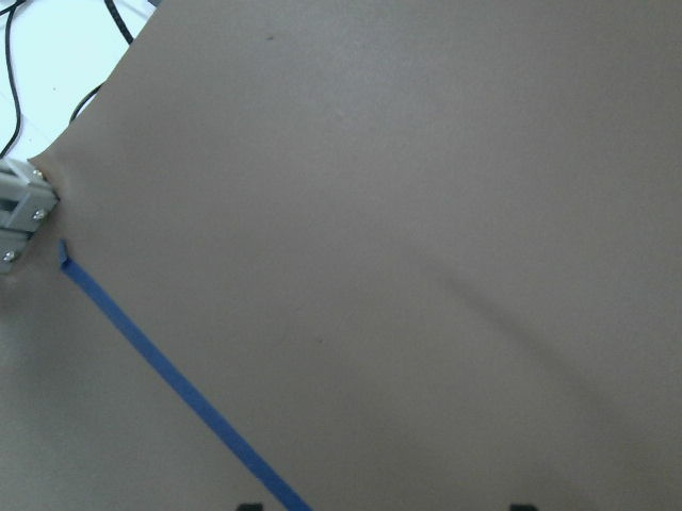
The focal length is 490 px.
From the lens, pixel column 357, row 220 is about 10 inches away.
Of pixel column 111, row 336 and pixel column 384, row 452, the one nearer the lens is pixel column 384, row 452.
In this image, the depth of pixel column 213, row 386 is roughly 11 inches.
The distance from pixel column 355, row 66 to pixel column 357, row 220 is 3 inches.
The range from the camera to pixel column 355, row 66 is 11 inches.
